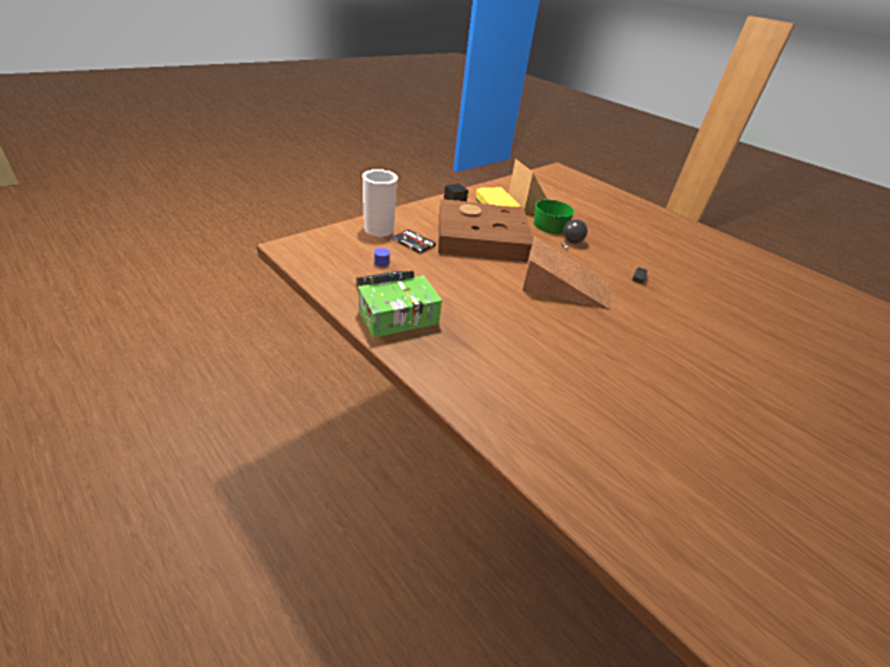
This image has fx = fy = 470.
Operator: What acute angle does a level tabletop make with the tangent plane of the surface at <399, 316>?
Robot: 89 deg
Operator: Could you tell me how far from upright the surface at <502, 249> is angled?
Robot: 1 deg
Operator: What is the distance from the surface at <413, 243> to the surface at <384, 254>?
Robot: 103 mm
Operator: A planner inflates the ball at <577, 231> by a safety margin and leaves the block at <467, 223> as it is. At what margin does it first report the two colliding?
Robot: 90 mm
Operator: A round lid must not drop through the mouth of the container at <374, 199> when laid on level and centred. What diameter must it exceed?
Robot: 64 mm
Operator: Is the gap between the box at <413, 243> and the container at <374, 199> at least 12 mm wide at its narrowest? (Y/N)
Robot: Y
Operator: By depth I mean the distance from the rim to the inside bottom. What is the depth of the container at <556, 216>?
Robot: 47 mm
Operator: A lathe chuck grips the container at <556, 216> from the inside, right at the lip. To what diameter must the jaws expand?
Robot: 94 mm
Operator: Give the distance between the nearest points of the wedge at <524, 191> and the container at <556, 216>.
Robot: 22 mm
